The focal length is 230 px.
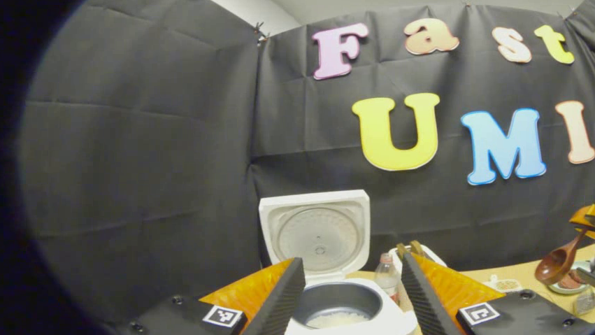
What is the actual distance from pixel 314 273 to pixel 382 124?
68.1 cm

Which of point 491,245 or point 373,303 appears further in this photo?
point 491,245

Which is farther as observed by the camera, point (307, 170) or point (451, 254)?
point (307, 170)

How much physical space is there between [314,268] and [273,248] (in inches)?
5.59

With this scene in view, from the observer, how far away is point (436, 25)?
69.0cm

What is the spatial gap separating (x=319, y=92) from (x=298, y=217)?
729 mm

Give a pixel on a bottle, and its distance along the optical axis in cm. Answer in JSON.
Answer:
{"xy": [386, 275], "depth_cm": 49.4}

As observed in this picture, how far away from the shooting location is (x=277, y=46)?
117.4 cm

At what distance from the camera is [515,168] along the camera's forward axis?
543mm

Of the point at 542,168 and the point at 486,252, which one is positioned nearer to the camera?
the point at 542,168

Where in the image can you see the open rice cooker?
(351, 324)

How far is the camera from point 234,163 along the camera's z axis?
1054 millimetres

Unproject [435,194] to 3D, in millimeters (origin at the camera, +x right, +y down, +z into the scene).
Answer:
(526, 129, 739)

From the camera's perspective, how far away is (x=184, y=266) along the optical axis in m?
0.727

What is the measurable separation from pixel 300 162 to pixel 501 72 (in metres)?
1.031

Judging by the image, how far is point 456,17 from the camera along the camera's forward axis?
0.616 m

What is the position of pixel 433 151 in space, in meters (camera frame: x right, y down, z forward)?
(0.517, -0.068, 0.735)

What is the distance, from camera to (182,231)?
2.515ft

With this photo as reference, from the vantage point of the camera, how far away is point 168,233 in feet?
2.336
